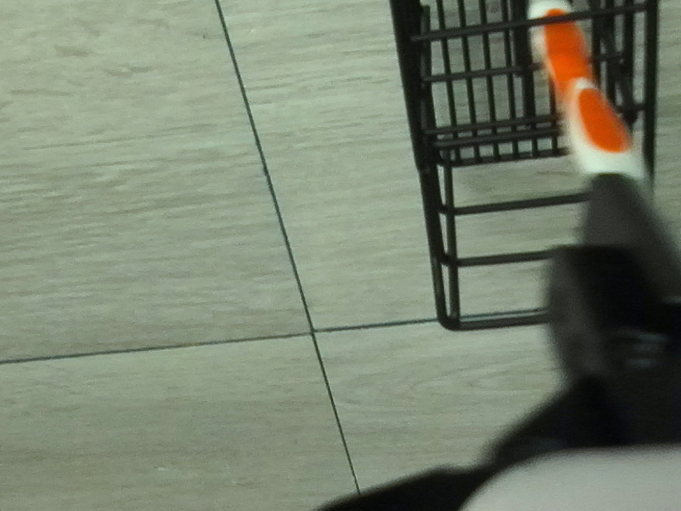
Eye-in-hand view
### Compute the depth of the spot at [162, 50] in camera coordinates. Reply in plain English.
The camera depth at the spot at [162, 50] is 33.5 centimeters.

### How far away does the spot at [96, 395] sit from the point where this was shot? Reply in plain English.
From where the picture was taken, the spot at [96, 395] is about 45.6 centimeters away.

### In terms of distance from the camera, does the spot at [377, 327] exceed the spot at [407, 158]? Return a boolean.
True

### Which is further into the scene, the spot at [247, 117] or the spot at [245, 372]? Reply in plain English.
Depth comparison of the spot at [247, 117] and the spot at [245, 372]: the farther is the spot at [245, 372].

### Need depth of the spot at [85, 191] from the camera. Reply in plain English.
Judging by eye, the spot at [85, 191] is 37.7 centimeters from the camera.

